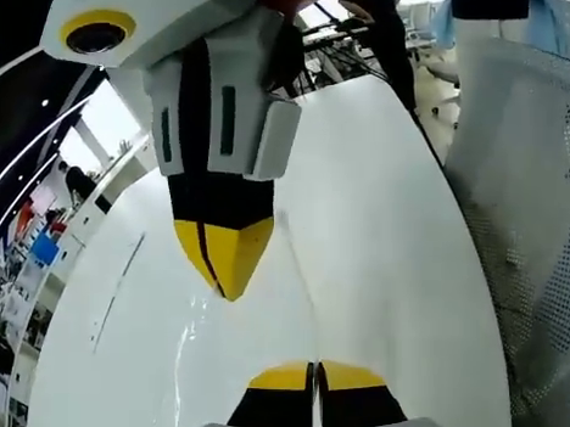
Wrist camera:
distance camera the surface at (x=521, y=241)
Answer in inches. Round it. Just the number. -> 6
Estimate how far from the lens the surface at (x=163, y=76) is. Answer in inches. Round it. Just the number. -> 4
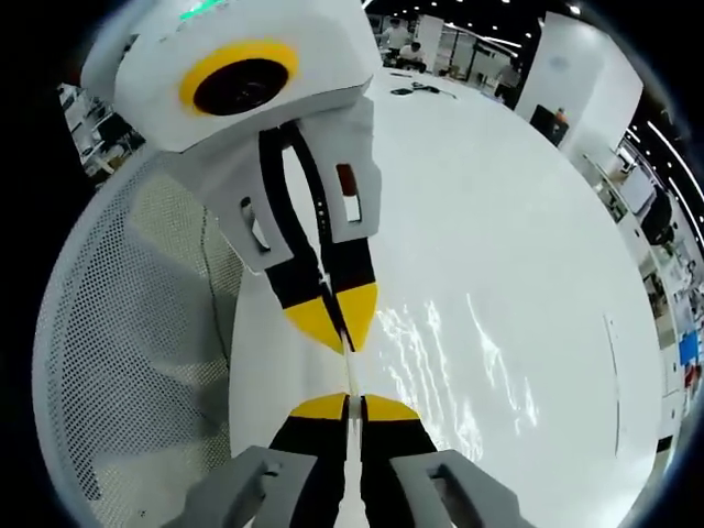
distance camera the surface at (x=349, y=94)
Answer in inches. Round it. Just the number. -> 3
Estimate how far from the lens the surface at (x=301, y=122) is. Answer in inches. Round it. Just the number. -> 3
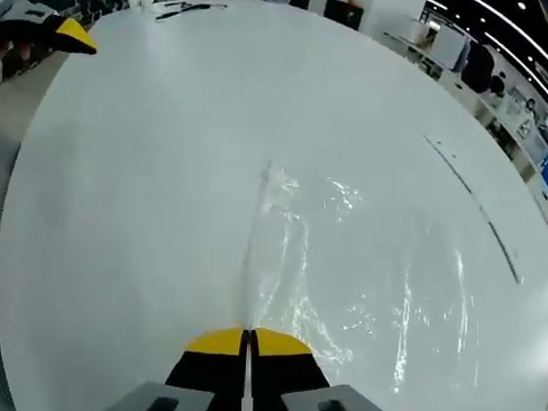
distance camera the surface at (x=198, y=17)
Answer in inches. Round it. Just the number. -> 22
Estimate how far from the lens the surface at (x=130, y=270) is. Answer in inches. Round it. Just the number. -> 5
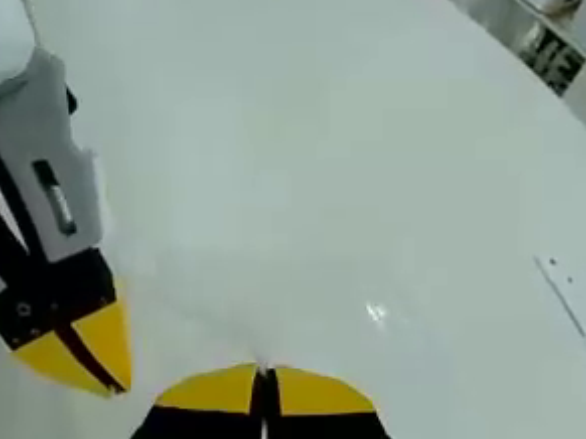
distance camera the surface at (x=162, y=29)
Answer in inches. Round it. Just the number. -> 19
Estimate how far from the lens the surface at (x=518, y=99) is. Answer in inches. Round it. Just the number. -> 30
